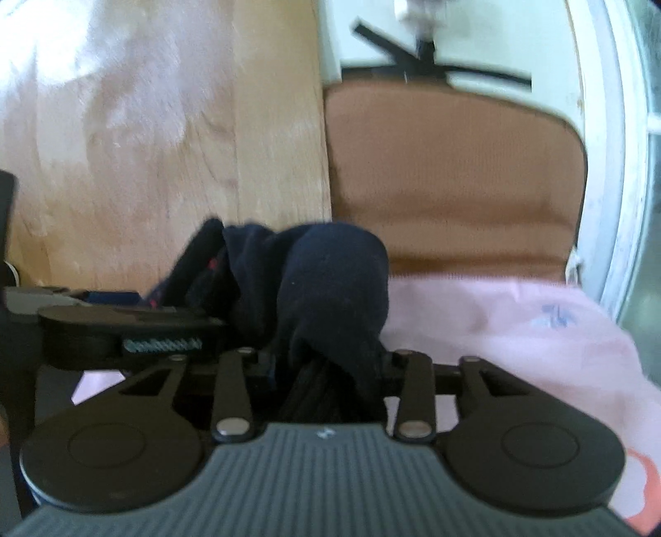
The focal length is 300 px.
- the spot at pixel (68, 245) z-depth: 0.357 m
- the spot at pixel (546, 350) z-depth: 0.195 m
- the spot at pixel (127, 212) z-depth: 0.333 m
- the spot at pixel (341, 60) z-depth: 0.272 m
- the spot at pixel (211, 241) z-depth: 0.220 m
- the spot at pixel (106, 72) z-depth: 0.264 m
